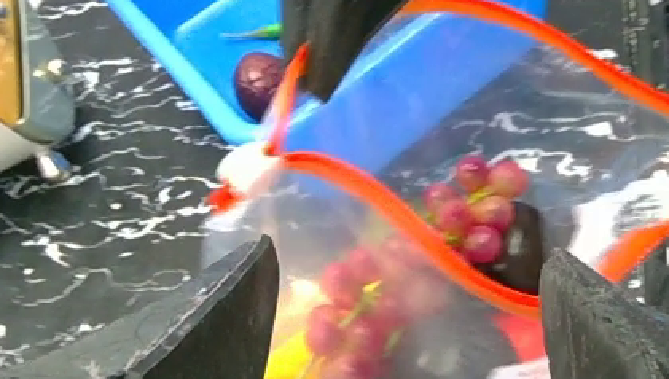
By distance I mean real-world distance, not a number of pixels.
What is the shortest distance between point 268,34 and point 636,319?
25.29 inches

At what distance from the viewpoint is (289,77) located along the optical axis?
235 millimetres

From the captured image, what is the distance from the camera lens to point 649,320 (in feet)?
0.321

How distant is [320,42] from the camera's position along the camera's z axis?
226 millimetres

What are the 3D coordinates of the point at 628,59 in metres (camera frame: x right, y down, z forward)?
(0.243, -0.107, 0.543)

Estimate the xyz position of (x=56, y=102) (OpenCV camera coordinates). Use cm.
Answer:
(-25.5, -8.1, 67.1)

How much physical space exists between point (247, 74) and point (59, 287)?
237mm

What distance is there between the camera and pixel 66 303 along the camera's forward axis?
0.590m

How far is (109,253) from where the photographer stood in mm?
607

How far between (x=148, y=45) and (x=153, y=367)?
1.612ft

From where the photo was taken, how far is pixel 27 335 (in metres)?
0.583

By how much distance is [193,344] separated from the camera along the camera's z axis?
0.101 metres

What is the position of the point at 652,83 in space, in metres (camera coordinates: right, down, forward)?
(0.254, -0.084, 0.522)

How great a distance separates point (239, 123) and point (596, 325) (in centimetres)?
37.7

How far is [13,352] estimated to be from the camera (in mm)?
580

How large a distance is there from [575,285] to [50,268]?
580 millimetres

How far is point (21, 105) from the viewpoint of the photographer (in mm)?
615

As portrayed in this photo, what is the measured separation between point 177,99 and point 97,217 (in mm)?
141
